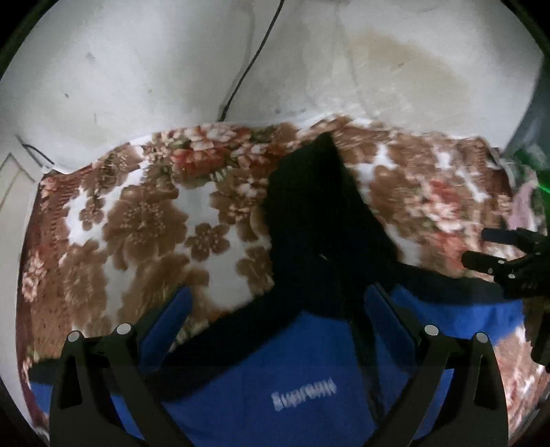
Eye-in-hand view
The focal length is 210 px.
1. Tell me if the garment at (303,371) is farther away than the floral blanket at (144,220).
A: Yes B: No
B
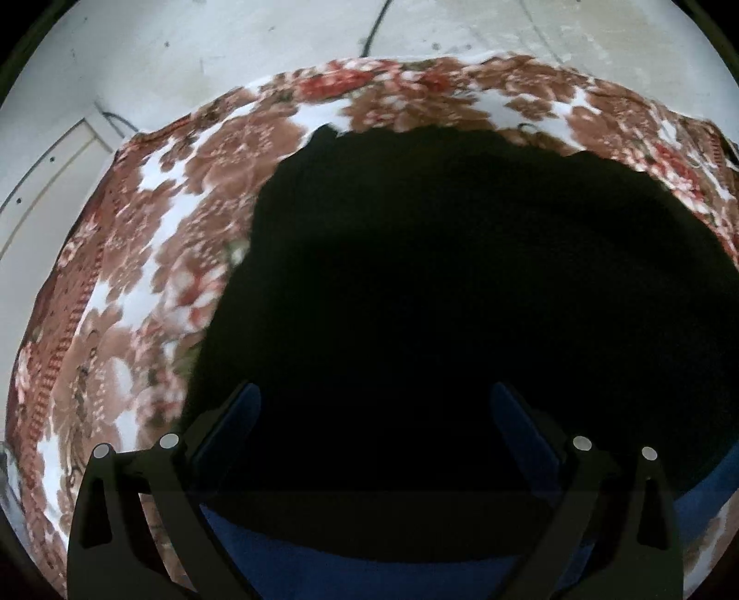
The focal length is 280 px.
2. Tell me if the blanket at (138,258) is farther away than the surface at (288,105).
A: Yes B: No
B
